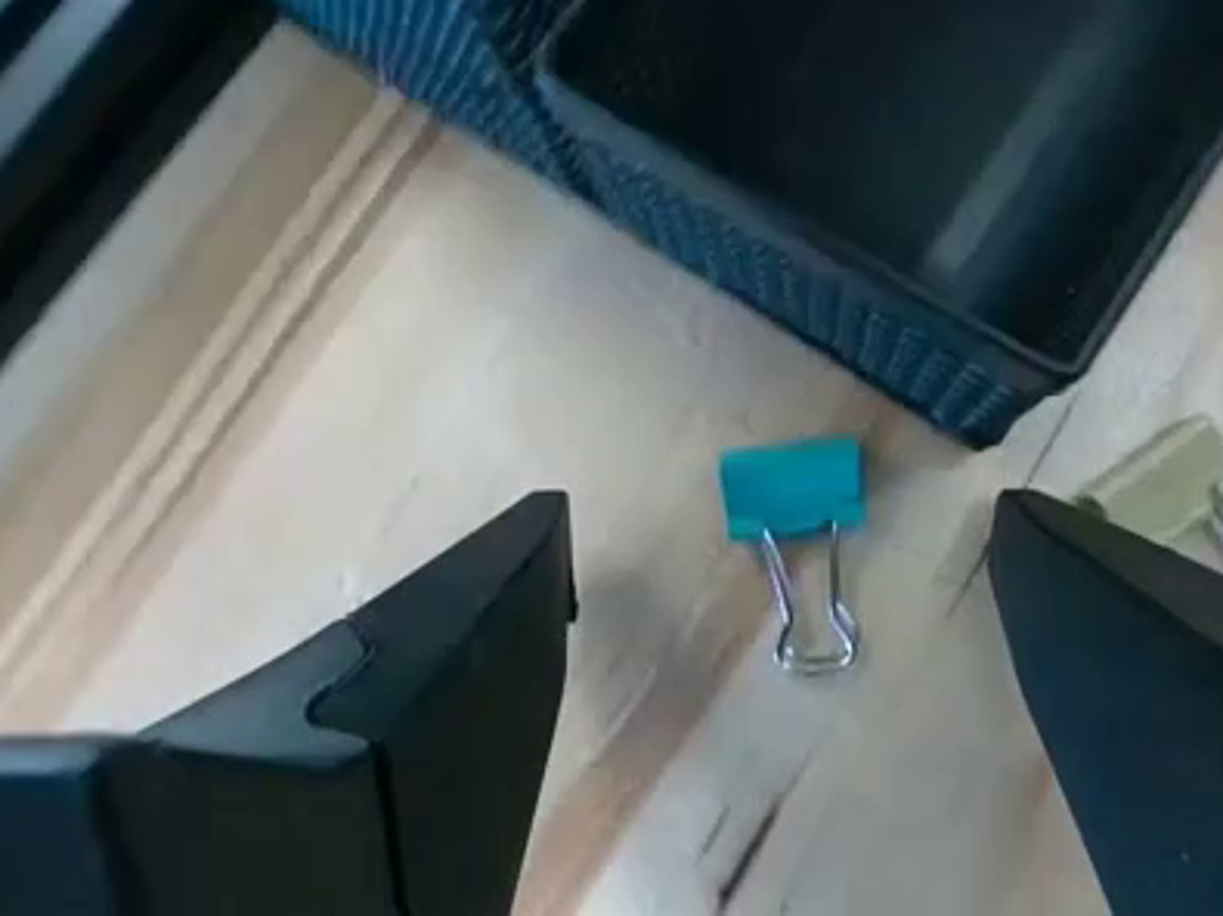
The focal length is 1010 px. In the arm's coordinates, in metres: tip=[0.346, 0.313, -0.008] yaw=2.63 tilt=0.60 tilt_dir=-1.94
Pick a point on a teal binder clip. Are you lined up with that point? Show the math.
Teal binder clip: at (794, 530)
Where the gripper would land if lowered straight down: (805, 543)
Offset right in the picture ≈ -0.001 m
Offset up in the picture ≈ 0.002 m
Picture right, in the arm's axes = (cos(yaw), sin(yaw)) = (cos(2.63), sin(2.63)) = (-0.872, 0.490)
Picture up, in the arm's axes = (-sin(yaw), cos(yaw)) = (-0.490, -0.872)
Move = offset right × picture right + offset up × picture up = -0.001 × (-0.872, 0.490) + 0.002 × (-0.490, -0.872) = (0.000, -0.002) m
Goal = tip + move = (0.346, 0.313) + (0.000, -0.002) = (0.346, 0.311) m
Distance to move = √(0.000² + (-0.002)²) = 0.002 m
Lined up (within 0.02 m)? 0.002 < 0.02, so yes
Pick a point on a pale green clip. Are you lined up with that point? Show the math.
Pale green clip: at (1187, 475)
Where the gripper would land if lowered straight down: (805, 543)
Offset right in the picture ≈ 0.043 m
Offset up in the picture ≈ 0.008 m
Picture right, in the arm's axes = (cos(yaw), sin(yaw)) = (cos(2.63), sin(2.63)) = (-0.872, 0.490)
Picture up, in the arm's axes = (-sin(yaw), cos(yaw)) = (-0.490, -0.872)
Move = offset right × picture right + offset up × picture up = 0.043 × (-0.872, 0.490) + 0.008 × (-0.490, -0.872) = (-0.041, 0.014) m
Goal = tip + move = (0.346, 0.313) + (-0.041, 0.014) = (0.305, 0.327) m
Distance to move = √((-0.041)² + 0.014²) = 0.043 m
Lined up (within 0.02 m)? 0.043 ≥ 0.02, so no
